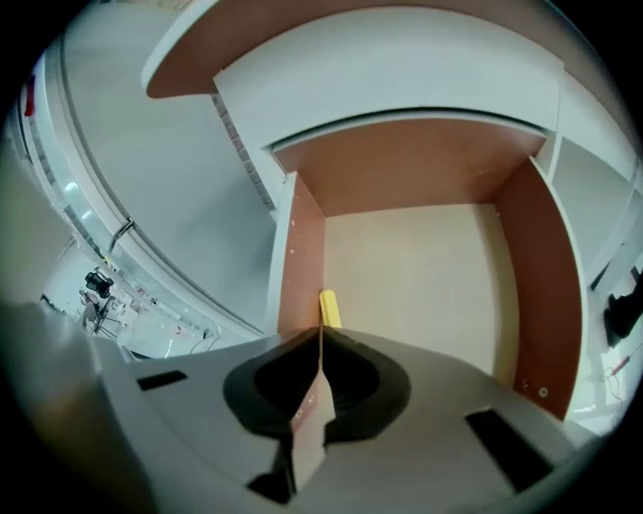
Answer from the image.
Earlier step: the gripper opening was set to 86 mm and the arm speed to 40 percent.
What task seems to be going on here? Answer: The gripper seems to be working at an open drawer, perhaps reaching into it or getting ready to move it.
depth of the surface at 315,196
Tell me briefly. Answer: About 18.7 cm from the camera.
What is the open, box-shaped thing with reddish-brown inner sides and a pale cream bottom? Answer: It looks like an open drawer.
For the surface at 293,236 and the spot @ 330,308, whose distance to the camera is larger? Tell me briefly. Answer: the spot @ 330,308
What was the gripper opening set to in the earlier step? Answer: The gripper opening was set to 86 mm.
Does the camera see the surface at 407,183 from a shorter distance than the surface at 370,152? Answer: No
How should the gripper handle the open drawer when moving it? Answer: Hold it firmly by its edge and move it slowly and straight so that it doesn't jam.
